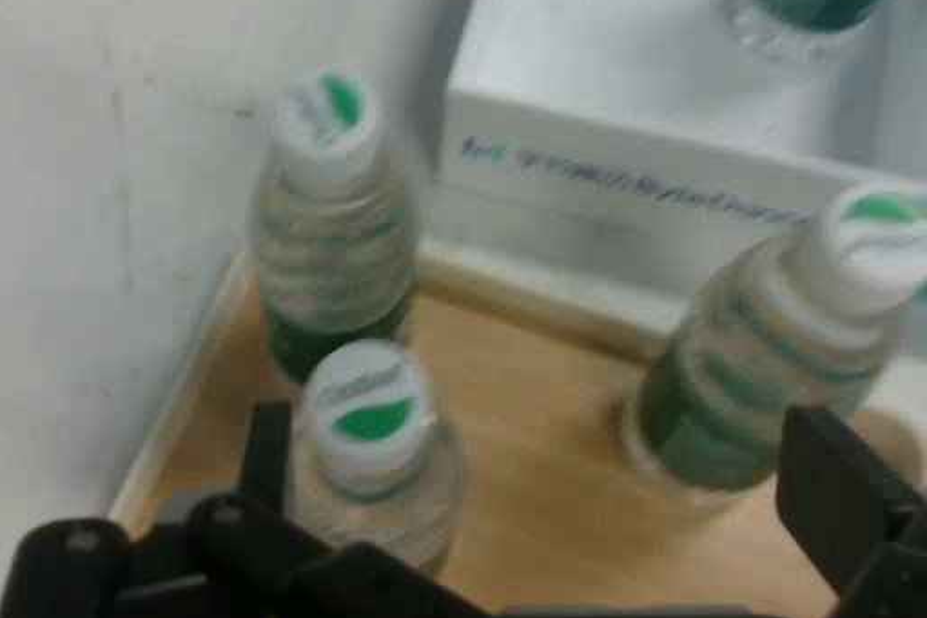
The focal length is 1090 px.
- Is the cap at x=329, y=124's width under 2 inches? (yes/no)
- yes
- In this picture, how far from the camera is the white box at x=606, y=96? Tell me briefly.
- Roughly 20.9 inches from the viewpoint.
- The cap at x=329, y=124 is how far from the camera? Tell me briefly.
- 12.2 inches from the camera.
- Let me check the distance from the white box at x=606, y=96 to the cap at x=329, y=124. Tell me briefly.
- approx 10.2 inches
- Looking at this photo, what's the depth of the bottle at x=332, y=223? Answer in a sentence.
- I'd estimate 13.2 inches.
